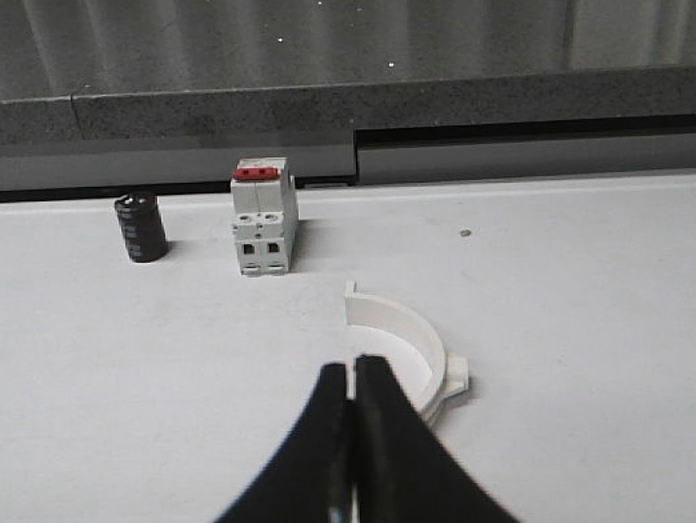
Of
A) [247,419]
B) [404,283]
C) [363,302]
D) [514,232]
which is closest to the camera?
[247,419]

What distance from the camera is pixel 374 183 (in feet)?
1.90

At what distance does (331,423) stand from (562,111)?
485 mm

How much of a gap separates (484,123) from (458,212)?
7.7cm

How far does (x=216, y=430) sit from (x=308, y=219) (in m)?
0.22

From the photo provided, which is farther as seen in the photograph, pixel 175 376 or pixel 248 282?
pixel 248 282

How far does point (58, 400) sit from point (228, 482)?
12.2 cm

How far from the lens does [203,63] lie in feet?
1.95

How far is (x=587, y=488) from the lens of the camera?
303 millimetres

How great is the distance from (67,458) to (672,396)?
311mm

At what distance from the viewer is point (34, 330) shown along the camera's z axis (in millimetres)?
432

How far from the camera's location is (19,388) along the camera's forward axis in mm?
386

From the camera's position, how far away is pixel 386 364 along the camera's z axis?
110mm

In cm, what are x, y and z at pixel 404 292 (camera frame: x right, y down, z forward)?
(3.8, 2.1, 44.0)

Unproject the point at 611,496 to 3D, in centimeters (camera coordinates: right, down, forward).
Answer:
(11.7, 10.4, 29.9)

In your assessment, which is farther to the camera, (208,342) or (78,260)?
(78,260)

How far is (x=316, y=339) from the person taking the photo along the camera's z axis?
405mm

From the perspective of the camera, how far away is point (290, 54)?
60.7 cm

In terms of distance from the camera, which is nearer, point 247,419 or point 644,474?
point 644,474

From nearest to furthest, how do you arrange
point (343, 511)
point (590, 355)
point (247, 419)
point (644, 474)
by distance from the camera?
point (343, 511) < point (644, 474) < point (247, 419) < point (590, 355)

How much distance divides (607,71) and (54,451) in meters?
0.46

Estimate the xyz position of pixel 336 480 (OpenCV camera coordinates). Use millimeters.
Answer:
(-1, 26, 80)

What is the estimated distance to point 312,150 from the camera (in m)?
0.56
